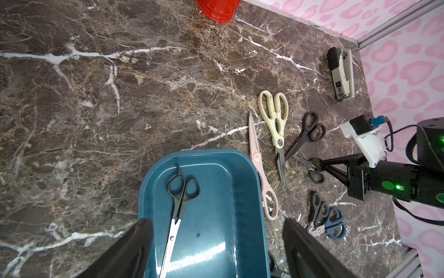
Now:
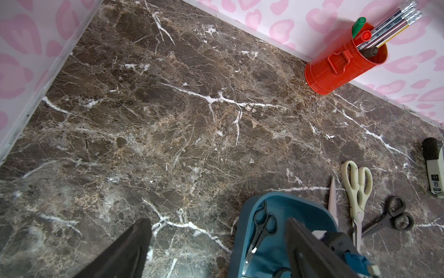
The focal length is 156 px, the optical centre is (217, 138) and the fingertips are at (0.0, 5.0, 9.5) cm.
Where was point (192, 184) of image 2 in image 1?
[61, 185]
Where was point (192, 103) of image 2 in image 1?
[20, 71]
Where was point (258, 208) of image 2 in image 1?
[171, 177]
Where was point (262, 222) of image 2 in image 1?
[180, 190]
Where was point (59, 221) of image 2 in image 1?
out of view
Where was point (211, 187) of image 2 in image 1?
[95, 178]
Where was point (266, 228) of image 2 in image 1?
[186, 194]
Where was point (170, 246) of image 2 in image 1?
[51, 275]
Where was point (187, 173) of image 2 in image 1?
[46, 174]
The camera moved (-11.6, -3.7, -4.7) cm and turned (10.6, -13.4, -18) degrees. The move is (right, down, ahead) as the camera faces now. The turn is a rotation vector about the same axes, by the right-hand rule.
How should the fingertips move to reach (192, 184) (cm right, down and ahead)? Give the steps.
Same point in image 1: (61, 185)
Lens distortion: small
Corrected for the turn = (61, 185) rotated by (-10.6, 13.4, 18) degrees = (107, 167)
Disparity in x = 107 - 192 = -85 px
Pixels from centre = 107 - 217 = -110 px
Depth = (focal length * move right - pixels from centre * move ahead) / disparity = (156 * (-11.6) - (-110) * (-4.7)) / (-85) = (-1809.6 - 517) / (-85) = -2326.6 / (-85) = 27.4 cm
Right of the camera ~ -4.3 cm
Down from the camera ~ 7.6 cm
Offset = (right, down, depth) - fingertips = (-4.3, 7.6, 27.4) - (0.0, 5.0, 9.5) = (-4.3, 2.6, 17.9) cm
Between the fingers? no
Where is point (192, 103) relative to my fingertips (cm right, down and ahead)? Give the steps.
Same point in image 1: (20, 71)
Lens distortion: small
Corrected for the turn = (20, 71) rotated by (-10.6, 13.4, 18) degrees = (120, 75)
Disparity in x = 120 - 192 = -72 px
Pixels from centre = 120 - 217 = -97 px
Depth = (focal length * move right - pixels from centre * move ahead) / disparity = (156 * (-11.6) - (-97) * (-4.7)) / (-72) = (-1809.6 - 455.9) / (-72) = -2265.5 / (-72) = 31.5 cm
Right of the camera ~ -4.9 cm
Down from the camera ~ -6.6 cm
Offset = (right, down, depth) - fingertips = (-4.9, -6.6, 31.5) - (0.0, 5.0, 9.5) = (-4.9, -11.6, 22.0) cm
Between the fingers? no
